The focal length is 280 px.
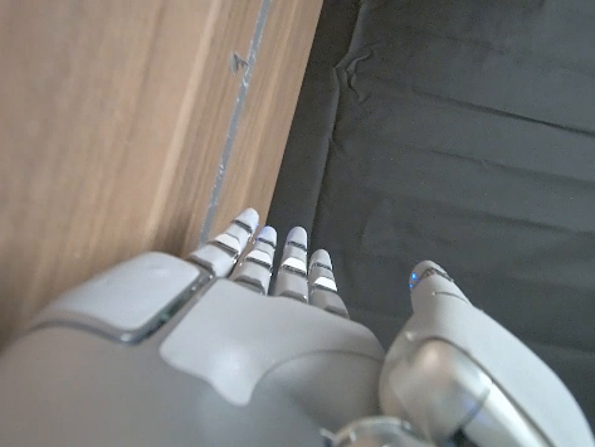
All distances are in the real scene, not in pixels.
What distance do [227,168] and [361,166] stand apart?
30.7cm

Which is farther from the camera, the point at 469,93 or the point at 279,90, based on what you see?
the point at 469,93

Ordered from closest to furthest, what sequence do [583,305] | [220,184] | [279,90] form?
[220,184] → [279,90] → [583,305]

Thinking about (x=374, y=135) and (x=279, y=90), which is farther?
(x=374, y=135)

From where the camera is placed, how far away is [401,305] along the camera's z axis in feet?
1.516

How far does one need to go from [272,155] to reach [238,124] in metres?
0.127

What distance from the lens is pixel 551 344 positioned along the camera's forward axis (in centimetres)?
43.1

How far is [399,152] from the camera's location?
479 millimetres

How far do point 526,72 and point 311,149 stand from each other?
1.265 feet

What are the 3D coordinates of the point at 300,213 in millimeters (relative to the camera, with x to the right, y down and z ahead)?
(6, -16, 495)

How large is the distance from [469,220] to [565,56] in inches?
11.99

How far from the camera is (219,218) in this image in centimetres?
25.0

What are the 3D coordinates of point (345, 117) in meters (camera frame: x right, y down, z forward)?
(0.086, -0.172, 0.496)

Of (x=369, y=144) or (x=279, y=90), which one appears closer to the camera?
(x=279, y=90)

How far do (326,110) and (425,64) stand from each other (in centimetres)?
18.7

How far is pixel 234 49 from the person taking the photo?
0.192 m

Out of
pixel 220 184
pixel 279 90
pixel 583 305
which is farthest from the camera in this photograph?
pixel 583 305

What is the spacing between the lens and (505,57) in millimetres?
466

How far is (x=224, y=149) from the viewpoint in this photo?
22.1 centimetres

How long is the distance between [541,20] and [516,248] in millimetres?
363

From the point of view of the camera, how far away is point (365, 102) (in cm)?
49.3

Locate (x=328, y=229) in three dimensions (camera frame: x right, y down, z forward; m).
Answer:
(0.056, 0.011, 0.486)

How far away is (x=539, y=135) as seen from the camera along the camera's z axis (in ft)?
1.481
